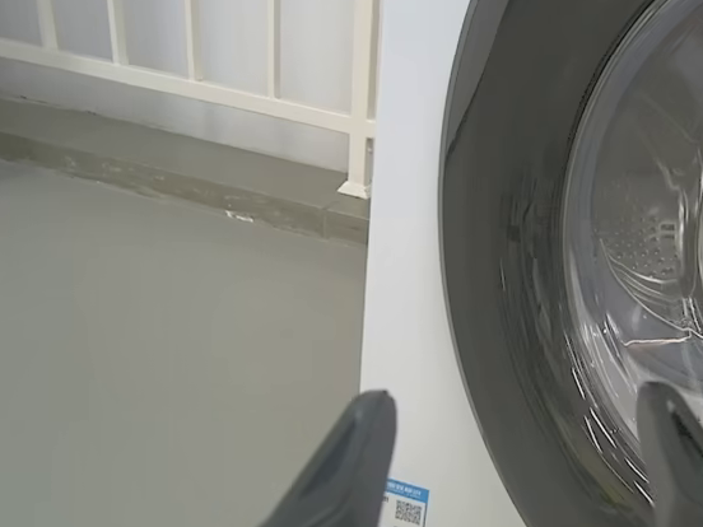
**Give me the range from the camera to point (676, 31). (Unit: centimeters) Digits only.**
33.8

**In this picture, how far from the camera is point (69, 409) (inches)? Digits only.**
34.5

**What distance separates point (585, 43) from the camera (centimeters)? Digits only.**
34.5

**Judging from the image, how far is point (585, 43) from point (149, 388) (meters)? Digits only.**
0.747

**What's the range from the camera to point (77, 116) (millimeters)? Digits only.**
1583

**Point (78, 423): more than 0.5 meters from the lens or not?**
Yes.

